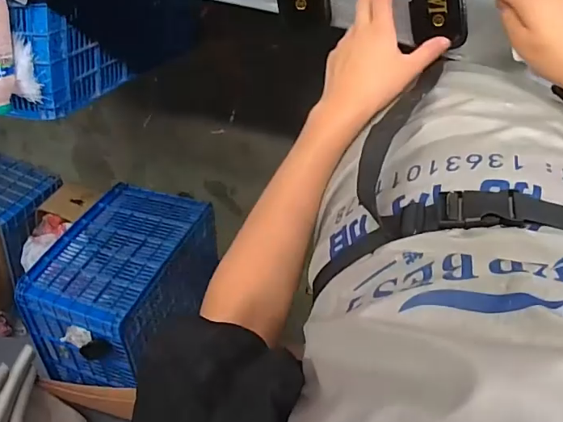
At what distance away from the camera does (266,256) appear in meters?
0.41

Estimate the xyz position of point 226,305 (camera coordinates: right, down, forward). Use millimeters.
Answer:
(-46, 76, 398)

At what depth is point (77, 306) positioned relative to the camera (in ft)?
4.35

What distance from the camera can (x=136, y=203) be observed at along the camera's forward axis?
1.82 metres

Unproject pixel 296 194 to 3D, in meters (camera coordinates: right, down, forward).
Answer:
(0.014, -0.014, 0.436)

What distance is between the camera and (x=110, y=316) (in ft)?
4.28

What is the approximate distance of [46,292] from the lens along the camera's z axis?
134.1 cm

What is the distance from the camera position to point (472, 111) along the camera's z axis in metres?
0.40

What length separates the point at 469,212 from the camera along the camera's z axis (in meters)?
0.31

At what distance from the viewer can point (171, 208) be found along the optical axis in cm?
178.2

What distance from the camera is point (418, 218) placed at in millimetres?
333
